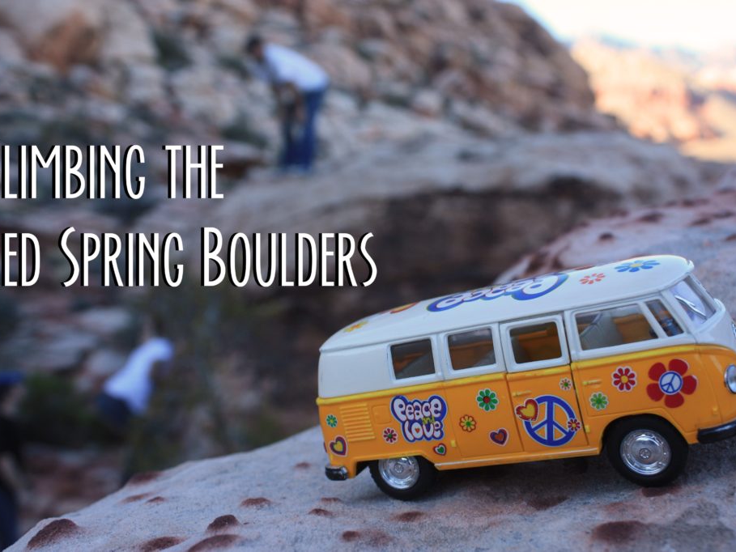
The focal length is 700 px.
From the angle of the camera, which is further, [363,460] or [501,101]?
[501,101]

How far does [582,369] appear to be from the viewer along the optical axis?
3228 millimetres

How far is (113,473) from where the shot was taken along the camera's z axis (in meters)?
9.30

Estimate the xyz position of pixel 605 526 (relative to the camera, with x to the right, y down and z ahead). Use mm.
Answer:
(922, 973, 2723)

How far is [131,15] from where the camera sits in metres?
24.6

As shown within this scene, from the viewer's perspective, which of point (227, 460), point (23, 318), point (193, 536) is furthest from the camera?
point (23, 318)

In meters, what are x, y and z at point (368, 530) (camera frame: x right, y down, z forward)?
(0.00, 1.13, 3.12)

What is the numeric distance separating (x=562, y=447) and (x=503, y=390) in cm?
37

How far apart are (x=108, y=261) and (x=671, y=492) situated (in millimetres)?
9028

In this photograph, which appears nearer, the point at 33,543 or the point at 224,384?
the point at 33,543

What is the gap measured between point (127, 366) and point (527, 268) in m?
4.80

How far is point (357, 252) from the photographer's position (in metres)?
9.49

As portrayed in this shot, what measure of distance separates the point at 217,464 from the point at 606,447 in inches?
101

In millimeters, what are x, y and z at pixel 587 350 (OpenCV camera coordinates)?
(1010, 345, 3228)

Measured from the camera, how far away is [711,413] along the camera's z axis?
3.03 metres

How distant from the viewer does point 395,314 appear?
13.0 ft

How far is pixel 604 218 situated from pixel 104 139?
13145 mm

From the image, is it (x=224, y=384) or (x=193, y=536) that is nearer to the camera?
(x=193, y=536)

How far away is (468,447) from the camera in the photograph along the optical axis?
11.4 feet

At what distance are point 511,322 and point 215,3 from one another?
2886 cm

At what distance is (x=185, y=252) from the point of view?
1057 centimetres

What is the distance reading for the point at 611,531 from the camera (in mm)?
2674

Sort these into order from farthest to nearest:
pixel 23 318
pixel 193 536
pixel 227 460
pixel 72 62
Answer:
pixel 72 62
pixel 23 318
pixel 227 460
pixel 193 536
